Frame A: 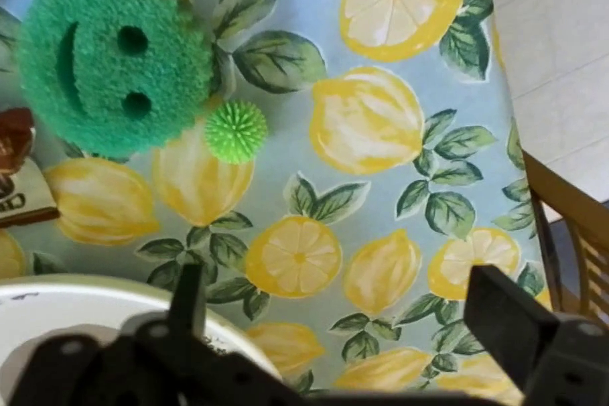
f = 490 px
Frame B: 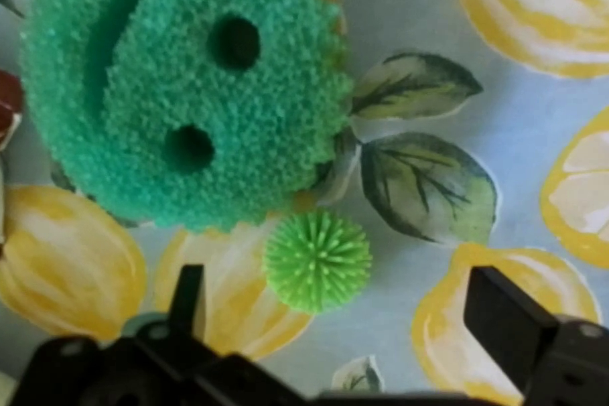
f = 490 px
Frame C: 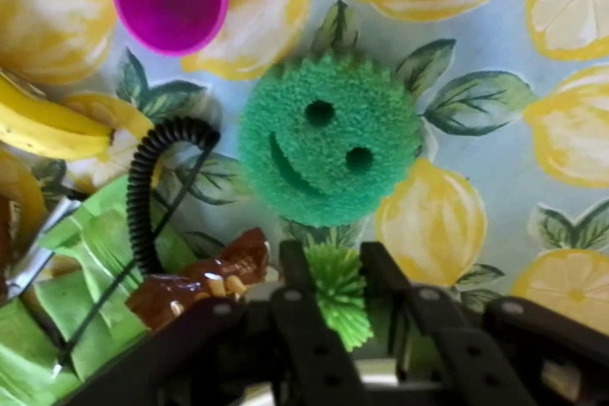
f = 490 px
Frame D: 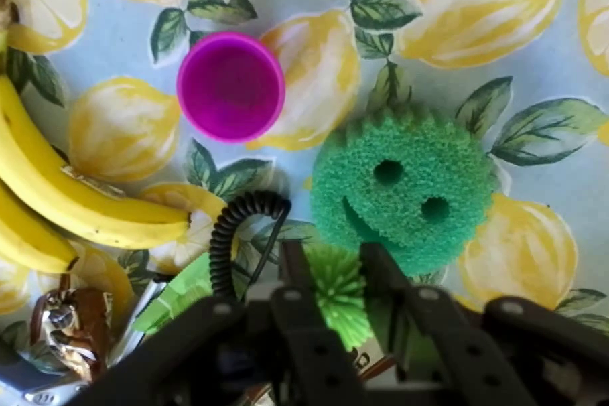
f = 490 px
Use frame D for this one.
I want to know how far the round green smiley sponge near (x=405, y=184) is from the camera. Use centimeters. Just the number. 26.5
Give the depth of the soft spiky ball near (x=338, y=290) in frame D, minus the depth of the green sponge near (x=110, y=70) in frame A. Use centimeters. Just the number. -8.9
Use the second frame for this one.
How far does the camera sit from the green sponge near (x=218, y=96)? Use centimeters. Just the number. 14.2
